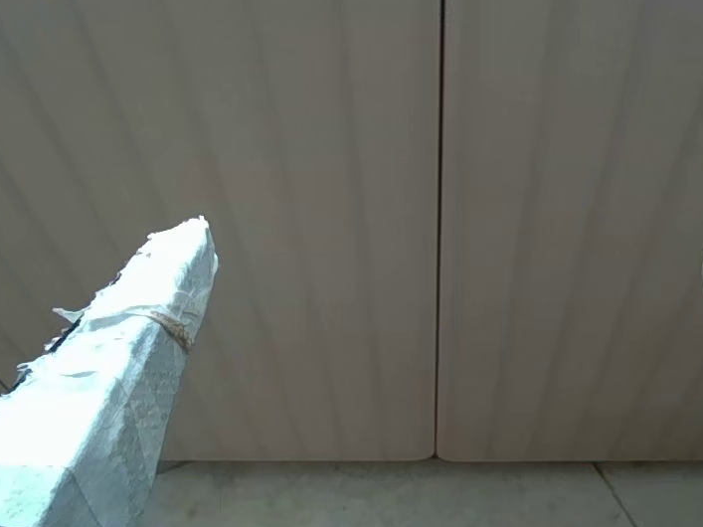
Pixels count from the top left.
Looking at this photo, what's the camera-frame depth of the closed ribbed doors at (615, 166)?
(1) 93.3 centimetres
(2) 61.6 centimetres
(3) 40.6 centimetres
3
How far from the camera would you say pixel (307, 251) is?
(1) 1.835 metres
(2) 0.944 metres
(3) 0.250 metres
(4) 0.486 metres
4
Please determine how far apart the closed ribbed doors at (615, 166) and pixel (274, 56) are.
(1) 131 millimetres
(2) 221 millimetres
2
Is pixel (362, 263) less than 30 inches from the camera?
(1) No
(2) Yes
2
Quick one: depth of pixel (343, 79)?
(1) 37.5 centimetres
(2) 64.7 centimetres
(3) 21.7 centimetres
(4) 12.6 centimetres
1
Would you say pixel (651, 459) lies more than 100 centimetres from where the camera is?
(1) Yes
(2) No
2
